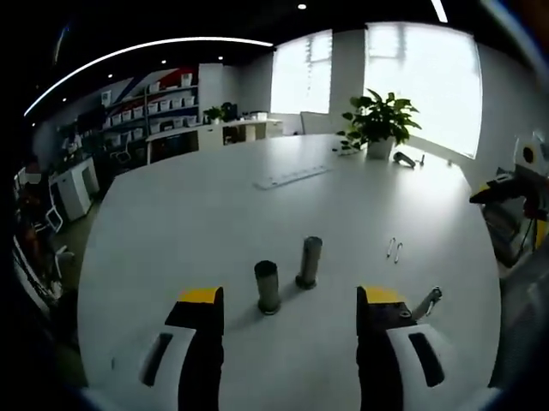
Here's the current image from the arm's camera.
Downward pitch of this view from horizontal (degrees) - 30°
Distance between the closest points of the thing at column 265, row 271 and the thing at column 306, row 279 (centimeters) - 3.4cm
